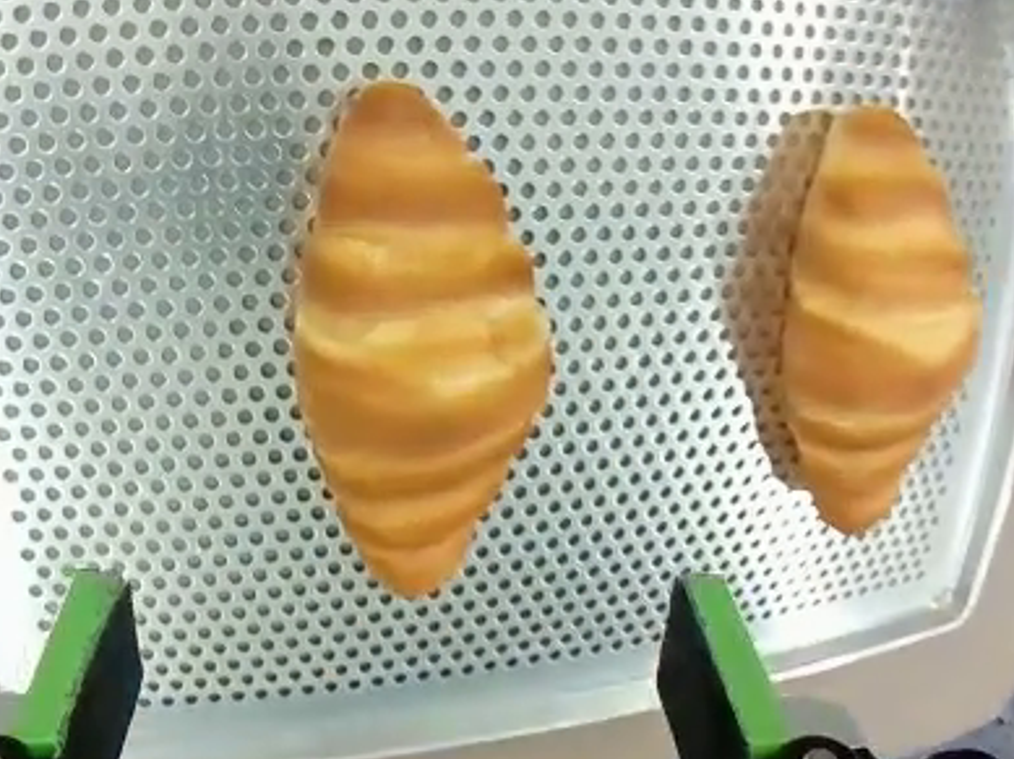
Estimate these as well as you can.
To put the perforated tray at pixel <113, 6> dead centre, is aiming the camera a bit more to the right the correct fix? Answer in JSON.
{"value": "no"}
Would the ridged golden croissant at pixel <418, 319> take up more room on the table than the perforated tray at pixel <113, 6>? Answer in JSON.
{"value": "no"}
With the gripper at the image centre, which of its sides is less likely to bump the perforated tray at pixel <113, 6>, right or left? Answer in JSON.
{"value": "right"}
